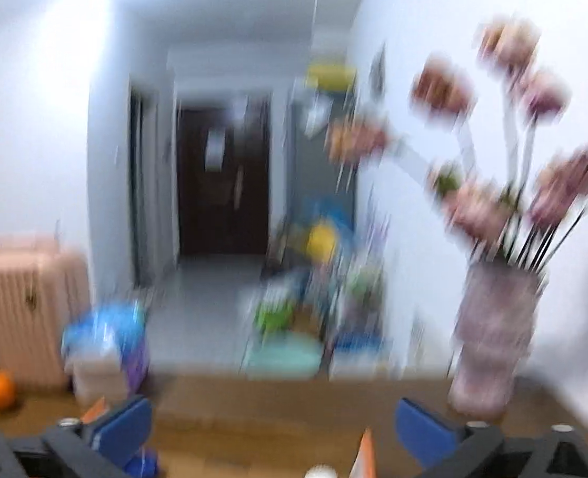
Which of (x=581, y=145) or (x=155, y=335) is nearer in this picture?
(x=581, y=145)

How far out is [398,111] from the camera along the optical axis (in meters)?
1.83

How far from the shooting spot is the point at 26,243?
57.3cm

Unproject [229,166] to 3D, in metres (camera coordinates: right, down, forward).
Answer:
(-0.776, -0.898, 4.705)

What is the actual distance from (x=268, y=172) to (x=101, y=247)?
95.04 inches

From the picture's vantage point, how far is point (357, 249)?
2.58 m

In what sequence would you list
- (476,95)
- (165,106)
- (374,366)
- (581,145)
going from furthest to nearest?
(165,106)
(374,366)
(476,95)
(581,145)

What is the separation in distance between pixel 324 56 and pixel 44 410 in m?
3.70

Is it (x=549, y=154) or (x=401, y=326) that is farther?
(x=401, y=326)

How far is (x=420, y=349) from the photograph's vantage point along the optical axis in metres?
1.42

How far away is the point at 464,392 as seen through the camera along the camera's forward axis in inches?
21.44

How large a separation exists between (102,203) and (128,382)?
104.32 inches

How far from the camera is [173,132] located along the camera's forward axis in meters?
4.60

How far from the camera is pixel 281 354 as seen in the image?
2.07 m

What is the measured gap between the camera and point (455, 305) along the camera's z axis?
1162mm

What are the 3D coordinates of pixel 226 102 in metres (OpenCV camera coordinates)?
(-0.800, -1.707, 4.589)

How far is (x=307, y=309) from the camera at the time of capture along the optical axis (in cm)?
252.2

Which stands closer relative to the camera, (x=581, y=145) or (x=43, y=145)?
(x=581, y=145)

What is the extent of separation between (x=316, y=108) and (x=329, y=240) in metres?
1.08

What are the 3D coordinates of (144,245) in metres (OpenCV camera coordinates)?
(-1.556, 0.034, 3.902)

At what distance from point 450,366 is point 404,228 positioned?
0.80 m

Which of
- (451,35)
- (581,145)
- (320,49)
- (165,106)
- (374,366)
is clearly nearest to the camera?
(581,145)

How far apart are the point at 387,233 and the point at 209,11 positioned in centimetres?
269.4
